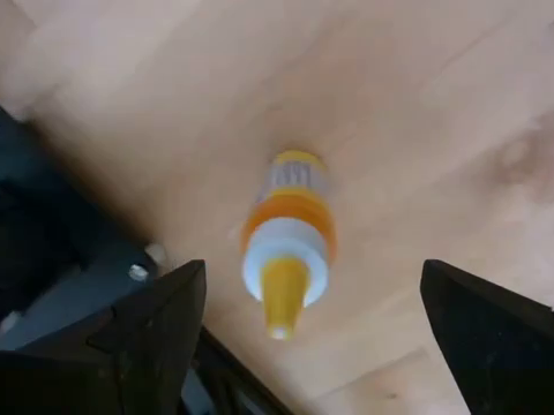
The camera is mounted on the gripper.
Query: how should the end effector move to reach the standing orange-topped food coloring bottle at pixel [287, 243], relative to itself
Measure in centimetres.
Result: 0.4 cm to the left; 0.7 cm up; 0.7 cm forward.
